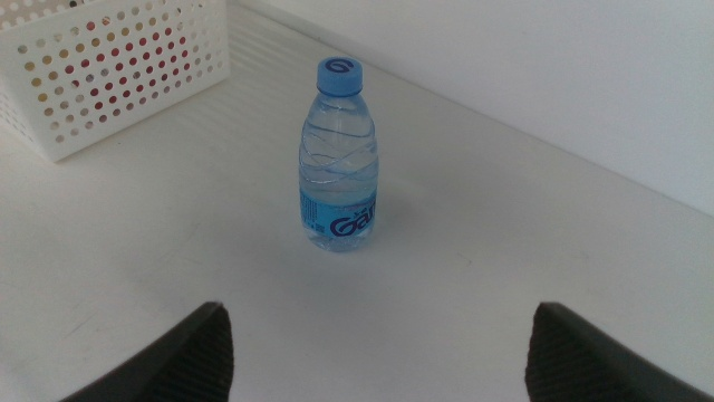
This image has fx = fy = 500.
(1) Sweeping upward from the bottom border of the picture, would the blue cap at 338,68 be reached after the bottle at 338,144?
Solution: yes
(2) If you cropped rows off the bottom of the photo one at a time, which of the blue cap at 338,68 or the bottle at 338,144 would disappear first?
Solution: the bottle
